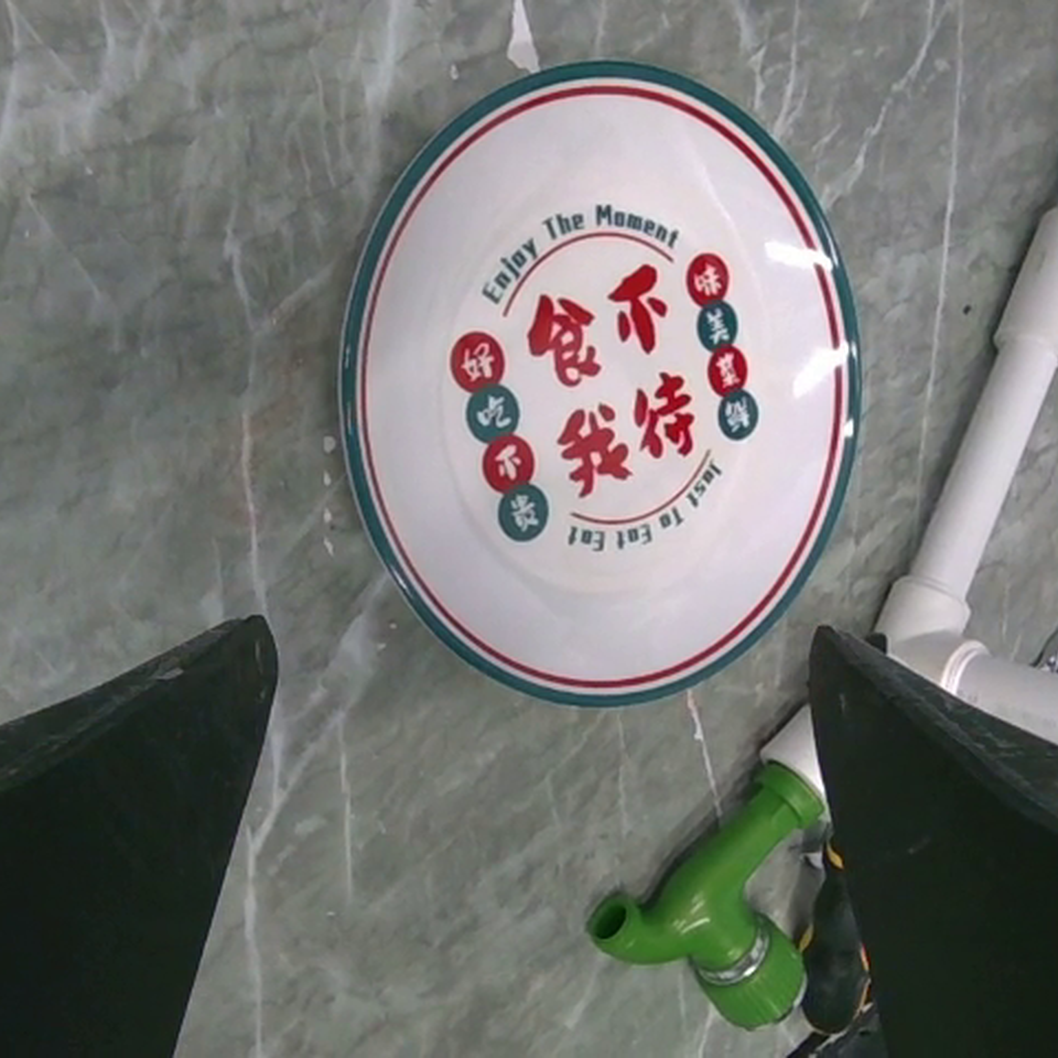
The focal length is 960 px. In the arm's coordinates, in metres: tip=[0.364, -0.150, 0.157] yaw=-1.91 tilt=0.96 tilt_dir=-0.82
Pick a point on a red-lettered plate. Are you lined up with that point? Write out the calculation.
Red-lettered plate: at (602, 358)
Spot straight below the gripper: (276, 563)
Offset right in the image: about 0.105 m
Offset up in the image: about 0.064 m
Image right, in the arm's axes = (cos(yaw), sin(yaw)) = (cos(-1.91), sin(-1.91)) = (-0.333, -0.943)
Image up, in the arm's axes = (-sin(yaw), cos(yaw)) = (0.943, -0.333)
Move = offset right * image right + offset up * image up = 0.105 * (-0.333, -0.943) + 0.064 * (0.943, -0.333) = (0.025, -0.120) m
New position = tip + move = (0.364, -0.150) + (0.025, -0.120) = (0.389, -0.270) m
Distance to move = sqrt(0.025^2 + (-0.120)^2) = 0.123 m
Lined up (within 0.02 m)? 0.123 >= 0.02, so no
